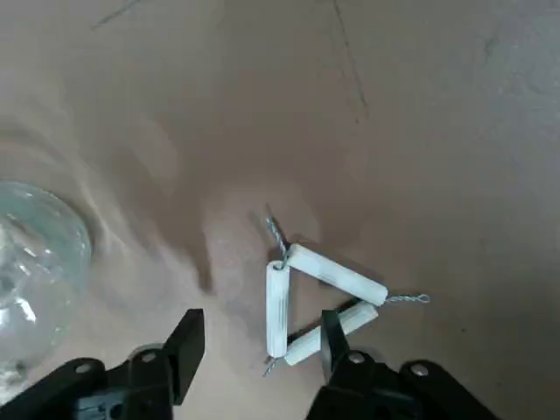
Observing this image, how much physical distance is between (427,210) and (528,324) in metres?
0.10

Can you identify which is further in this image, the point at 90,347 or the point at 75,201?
the point at 90,347

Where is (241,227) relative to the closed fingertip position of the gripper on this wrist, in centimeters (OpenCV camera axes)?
(-1.0, -4.5, 0.4)

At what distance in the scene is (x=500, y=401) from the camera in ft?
0.73

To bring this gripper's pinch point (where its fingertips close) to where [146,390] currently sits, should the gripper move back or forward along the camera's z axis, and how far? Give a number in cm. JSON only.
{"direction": "back", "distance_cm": 7.4}

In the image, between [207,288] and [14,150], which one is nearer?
[14,150]

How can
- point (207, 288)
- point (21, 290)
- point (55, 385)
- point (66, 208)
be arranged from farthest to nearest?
point (207, 288)
point (66, 208)
point (21, 290)
point (55, 385)

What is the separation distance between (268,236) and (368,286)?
58 mm

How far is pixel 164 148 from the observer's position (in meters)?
0.14

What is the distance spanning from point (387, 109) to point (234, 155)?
0.07m

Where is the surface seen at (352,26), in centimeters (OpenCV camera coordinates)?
(2.7, -7.1, 12.8)

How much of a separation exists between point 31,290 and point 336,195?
0.423 feet

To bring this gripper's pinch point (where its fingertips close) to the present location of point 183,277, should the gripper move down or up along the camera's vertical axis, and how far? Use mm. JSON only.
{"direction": "up", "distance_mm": 19}

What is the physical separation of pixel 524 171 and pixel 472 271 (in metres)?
0.06

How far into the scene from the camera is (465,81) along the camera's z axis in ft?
0.46

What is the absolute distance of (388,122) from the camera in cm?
14.4

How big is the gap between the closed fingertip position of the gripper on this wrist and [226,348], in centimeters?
4.7

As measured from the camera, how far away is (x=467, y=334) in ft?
0.65

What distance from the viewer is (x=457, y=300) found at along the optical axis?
0.611 ft

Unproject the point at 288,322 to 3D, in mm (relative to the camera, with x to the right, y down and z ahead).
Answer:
(4, 59, 186)

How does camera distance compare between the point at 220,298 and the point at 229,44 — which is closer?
the point at 229,44

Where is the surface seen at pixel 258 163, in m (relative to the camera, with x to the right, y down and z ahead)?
(-0.010, -0.022, 0.148)

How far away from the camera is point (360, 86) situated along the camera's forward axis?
13.7cm

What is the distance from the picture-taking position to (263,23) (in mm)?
125

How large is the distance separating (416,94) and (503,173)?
0.194 feet

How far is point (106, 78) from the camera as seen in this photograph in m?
0.13

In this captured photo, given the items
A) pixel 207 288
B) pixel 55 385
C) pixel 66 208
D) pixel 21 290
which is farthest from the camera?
pixel 207 288
